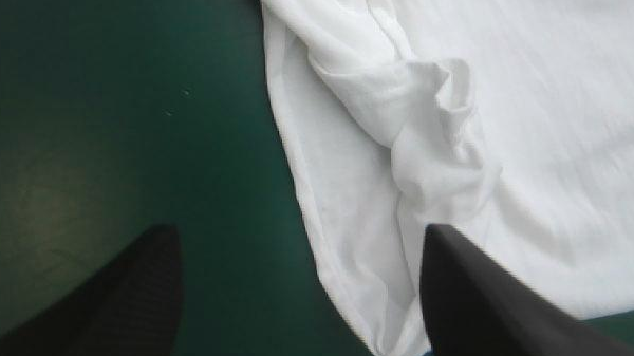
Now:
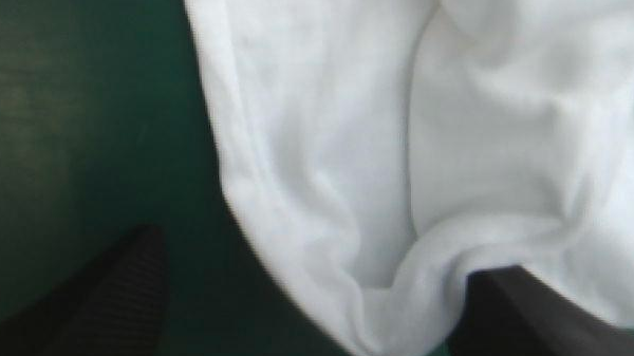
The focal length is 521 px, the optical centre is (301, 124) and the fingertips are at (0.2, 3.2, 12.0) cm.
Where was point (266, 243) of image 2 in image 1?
[340, 300]
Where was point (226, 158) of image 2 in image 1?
[319, 263]
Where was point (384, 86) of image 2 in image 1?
[386, 223]
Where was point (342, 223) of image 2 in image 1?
[377, 287]
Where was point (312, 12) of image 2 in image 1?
[350, 193]
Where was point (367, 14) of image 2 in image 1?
[373, 193]
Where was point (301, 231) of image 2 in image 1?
[357, 293]
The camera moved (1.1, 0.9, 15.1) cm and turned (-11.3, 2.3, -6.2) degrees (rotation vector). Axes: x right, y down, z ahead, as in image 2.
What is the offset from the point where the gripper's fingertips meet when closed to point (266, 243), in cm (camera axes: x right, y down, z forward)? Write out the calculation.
Match in image 1: (340, 300)
Lens distortion: small
Without the rotation = (340, 300) rotated by (11.3, -2.3, 6.2) degrees = (305, 193)
Disparity in y = 193 - 243 = -50 px
Pixels from centre = 193 - 124 = 69 px
Depth = (focal length · move down - pixels from centre · move ahead) / disparity = (521 · 0.9 - 69 · 15.1) / (-50) = (468.9 - 1041.9) / (-50) = -573 / (-50) = 11.5 cm
Right of the camera = (x - centre x) · depth / focal length = (266 - 301) · 11.5 / 521 = -0.8 cm
Down from the camera = (y - centre y) · depth / focal length = (243 - 124) · 11.5 / 521 = 2.6 cm
Offset = (right, down, depth) - fingertips = (-0.8, 2.6, 11.5) - (0.2, 3.2, 12.0) = (-1.0, -0.6, -0.5) cm
Between the fingers? yes
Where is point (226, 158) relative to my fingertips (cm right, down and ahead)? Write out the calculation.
Match in image 1: (319, 263)
Lens distortion: small
Without the rotation = (319, 263) rotated by (11.3, -2.3, 6.2) degrees = (289, 157)
Disparity in x = 289 - 226 = 63 px
Pixels from centre = 289 - 301 = -12 px
Depth = (focal length · move right - pixels from centre · move ahead) / disparity = (521 · 1.1 - (-12) · 15.1) / 63 = (573.1 - (-181.2)) / 63 = 754.3 / 63 = 12.0 cm
Right of the camera = (x - centre x) · depth / focal length = (226 - 301) · 12.0 / 521 = -1.7 cm
Down from the camera = (y - centre y) · depth / focal length = (158 - 124) · 12.0 / 521 = 0.8 cm
Offset = (right, down, depth) - fingertips = (-1.7, 0.8, 12.0) - (0.2, 3.2, 12.0) = (-1.9, -2.4, 0.0) cm
Between the fingers? no
